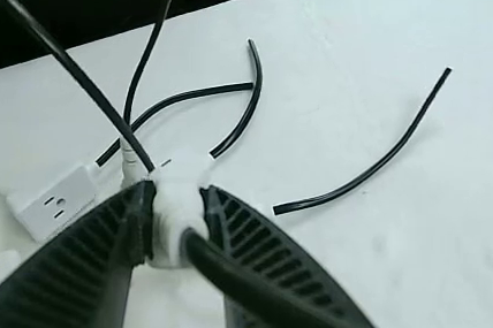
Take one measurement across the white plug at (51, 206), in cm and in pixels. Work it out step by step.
Physical size ≈ 4.6 cm
Edges: (19, 220), (96, 189)
Apparent size = sqrt((96 - 19)^2 + (220 - 189)^2) = 83 px
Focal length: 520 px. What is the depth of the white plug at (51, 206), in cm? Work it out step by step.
Depth = focal length * physical size / apparent size = 520 * 4.6 / 83 = 28.8 cm
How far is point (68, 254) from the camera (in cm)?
10.2
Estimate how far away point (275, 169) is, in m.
0.302
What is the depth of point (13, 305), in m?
0.088
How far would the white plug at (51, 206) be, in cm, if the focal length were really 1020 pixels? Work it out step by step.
Depth = focal length * physical size / apparent size = 1020 * 4.6 / 83 = 56.5 cm
